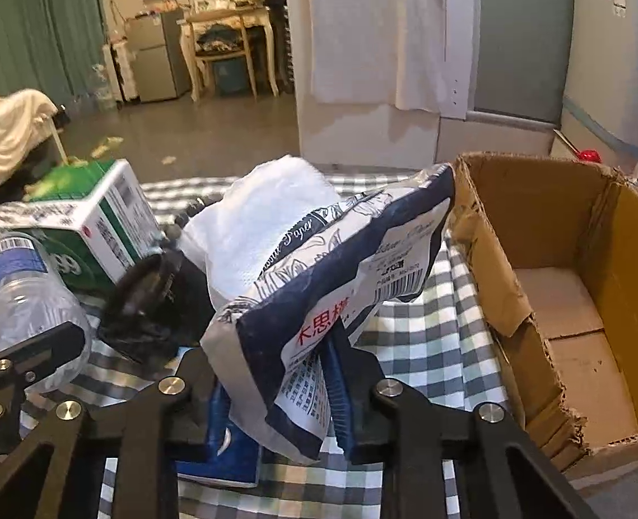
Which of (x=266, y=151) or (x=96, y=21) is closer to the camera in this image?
(x=266, y=151)

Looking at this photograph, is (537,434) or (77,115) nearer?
(537,434)

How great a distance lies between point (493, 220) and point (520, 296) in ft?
0.614

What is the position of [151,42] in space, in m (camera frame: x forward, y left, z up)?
(2.246, 1.378, 1.825)

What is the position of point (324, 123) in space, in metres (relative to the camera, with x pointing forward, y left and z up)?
(1.396, -0.030, 0.575)

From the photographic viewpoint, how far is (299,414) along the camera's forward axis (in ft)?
0.312

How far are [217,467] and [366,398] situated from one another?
0.101 m

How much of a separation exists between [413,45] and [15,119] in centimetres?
213.9

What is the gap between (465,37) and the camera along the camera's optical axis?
3.568 ft

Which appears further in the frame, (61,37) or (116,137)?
(61,37)

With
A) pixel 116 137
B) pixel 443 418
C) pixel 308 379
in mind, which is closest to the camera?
pixel 443 418

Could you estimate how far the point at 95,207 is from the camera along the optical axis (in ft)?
0.634

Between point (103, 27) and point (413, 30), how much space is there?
330.2 centimetres

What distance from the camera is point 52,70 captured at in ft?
8.799

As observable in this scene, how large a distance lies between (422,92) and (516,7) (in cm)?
59.9

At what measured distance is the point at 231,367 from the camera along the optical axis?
0.076m

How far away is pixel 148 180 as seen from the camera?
152.7 centimetres

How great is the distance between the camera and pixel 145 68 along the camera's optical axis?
2.409m

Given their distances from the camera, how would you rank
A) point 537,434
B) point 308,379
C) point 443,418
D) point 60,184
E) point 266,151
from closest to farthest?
point 443,418 → point 308,379 → point 537,434 → point 60,184 → point 266,151

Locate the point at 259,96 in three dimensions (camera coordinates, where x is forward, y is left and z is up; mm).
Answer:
(2418, 441, 1249)

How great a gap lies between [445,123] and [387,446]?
152.7 cm

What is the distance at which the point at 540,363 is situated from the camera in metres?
0.143

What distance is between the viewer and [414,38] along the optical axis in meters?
1.068
